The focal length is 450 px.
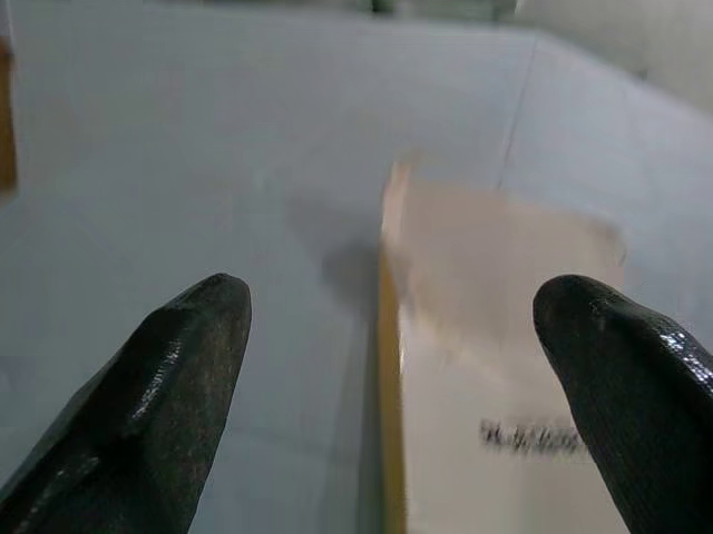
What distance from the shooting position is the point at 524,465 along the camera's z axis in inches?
5.21

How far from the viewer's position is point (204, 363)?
0.240 ft

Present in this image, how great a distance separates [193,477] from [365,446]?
0.233ft

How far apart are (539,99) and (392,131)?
0.230 metres

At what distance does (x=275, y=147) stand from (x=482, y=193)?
12.2cm

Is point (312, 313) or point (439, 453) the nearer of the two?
point (439, 453)

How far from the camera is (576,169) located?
1.096 ft

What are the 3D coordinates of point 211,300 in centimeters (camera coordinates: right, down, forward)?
(-2.6, 0.6, 8.3)

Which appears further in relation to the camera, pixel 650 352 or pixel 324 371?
pixel 324 371

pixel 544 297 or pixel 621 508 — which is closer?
pixel 621 508

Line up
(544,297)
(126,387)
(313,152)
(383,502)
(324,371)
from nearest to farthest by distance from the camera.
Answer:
(126,387)
(544,297)
(383,502)
(324,371)
(313,152)

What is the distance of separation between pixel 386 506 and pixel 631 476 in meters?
0.070

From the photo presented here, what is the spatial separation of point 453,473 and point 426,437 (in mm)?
12

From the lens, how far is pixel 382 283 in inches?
7.29

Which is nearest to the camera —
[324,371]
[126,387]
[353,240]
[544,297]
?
[126,387]

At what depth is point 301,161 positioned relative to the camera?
250mm

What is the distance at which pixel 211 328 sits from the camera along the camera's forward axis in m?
0.076

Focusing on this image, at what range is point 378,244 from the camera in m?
0.205

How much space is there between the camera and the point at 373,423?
140mm

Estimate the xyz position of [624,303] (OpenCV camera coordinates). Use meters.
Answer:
(0.048, 0.007, 0.080)

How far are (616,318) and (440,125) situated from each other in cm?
29.0

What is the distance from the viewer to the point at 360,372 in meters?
0.152

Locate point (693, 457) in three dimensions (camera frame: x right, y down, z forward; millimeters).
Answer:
(46, 26, 61)
